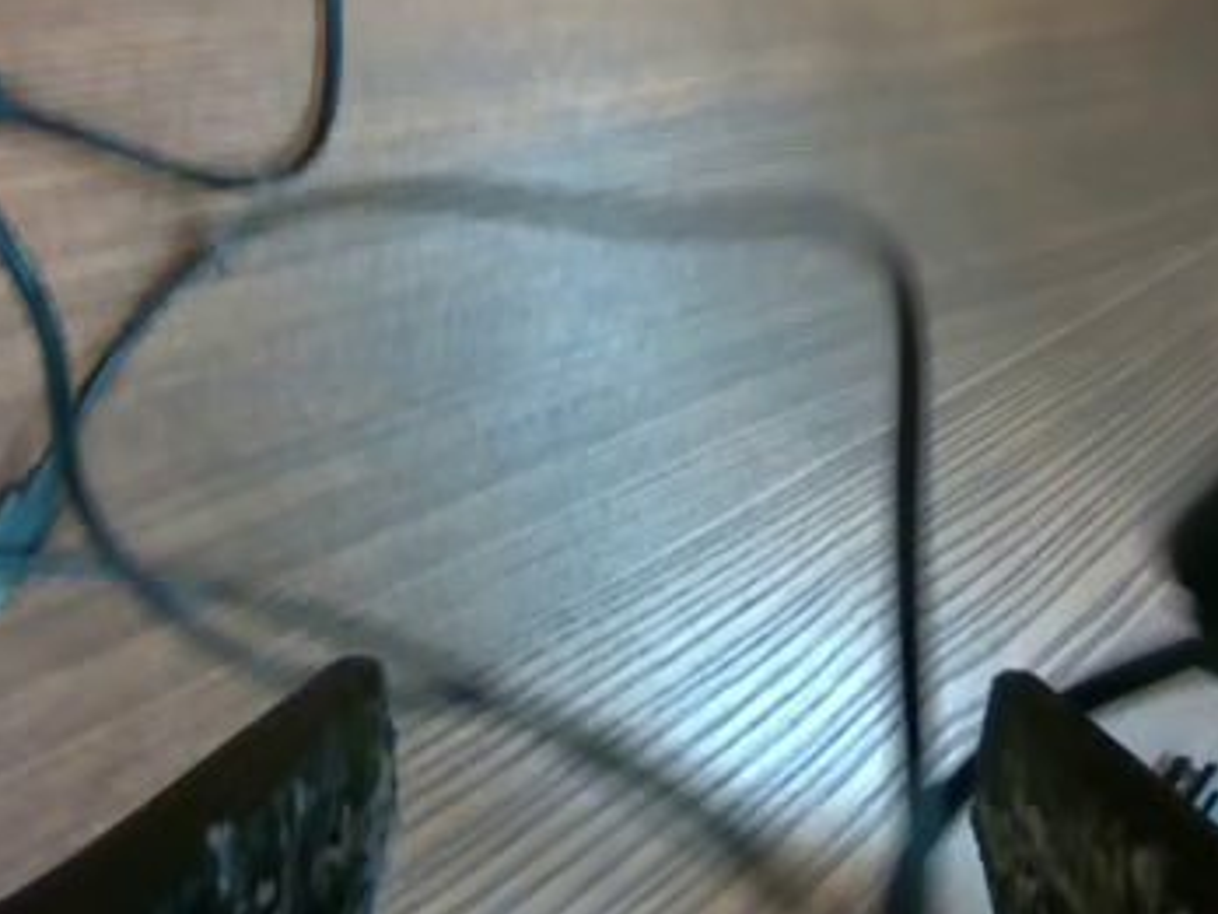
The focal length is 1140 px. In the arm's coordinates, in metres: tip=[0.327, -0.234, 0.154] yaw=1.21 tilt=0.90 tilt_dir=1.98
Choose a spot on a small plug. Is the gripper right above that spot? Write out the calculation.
Small plug: at (26, 506)
Going straight down, the gripper lands at: (107, 560)
Error right in the picture ≈ -0.015 m
Error up in the picture ≈ 0.011 m
Picture right, in the arm's axes = (cos(yaw), sin(yaw)) = (cos(1.21), sin(1.21)) = (0.353, 0.936)
Picture up, in the arm's axes = (-sin(yaw), cos(yaw)) = (-0.936, 0.353)
Move = error right * picture right + error up * picture up = -0.015 * (0.353, 0.936) + 0.011 * (-0.936, 0.353) = (-0.016, -0.010) m
Target = tip + move = (0.327, -0.234) + (-0.016, -0.010) = (0.311, -0.244) m
Distance to move = sqrt((-0.016)^2 + (-0.010)^2) = 0.019 m
Lined up (within 0.02 m)? 0.019 < 0.02, so yes
